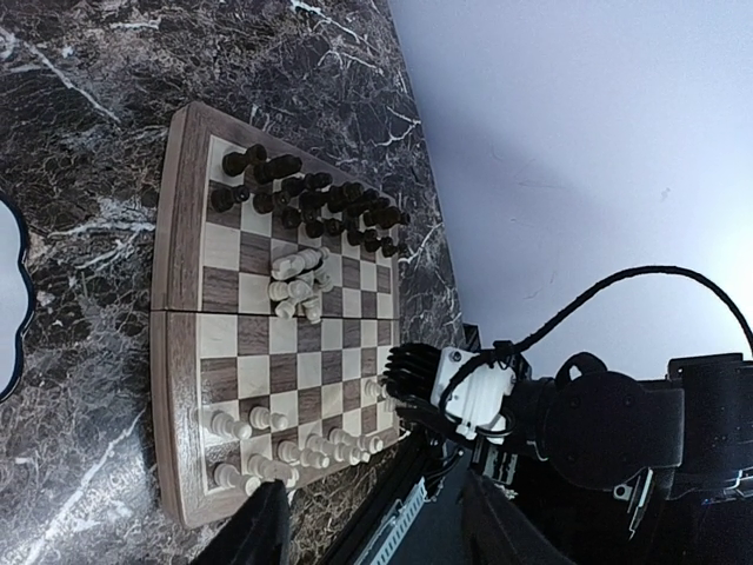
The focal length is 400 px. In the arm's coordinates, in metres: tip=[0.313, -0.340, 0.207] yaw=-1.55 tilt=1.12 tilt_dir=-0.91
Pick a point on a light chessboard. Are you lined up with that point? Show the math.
Light chessboard: pixel (226, 356)
Going straight down, the gripper lands at: (92, 406)
Error right in the picture ~ 0.087 m
Error up in the picture ~ 0.032 m
Picture right, in the arm's axes = (cos(yaw), sin(yaw)) = (cos(-1.55), sin(-1.55)) = (0.021, -1.000)
Picture up, in the arm's axes = (-sin(yaw), cos(yaw)) = (1.000, 0.021)
Move = error right * picture right + error up * picture up = 0.087 * (0.021, -1.000) + 0.032 * (1.000, 0.021) = (0.034, -0.086) m
Goal = tip + move = (0.313, -0.340) + (0.034, -0.086) = (0.347, -0.426) m
Length of the move = sqrt(0.034**2 + (-0.086)**2) = 0.092 m
Lined up (within 0.02 m)? 0.092 >= 0.02, so no
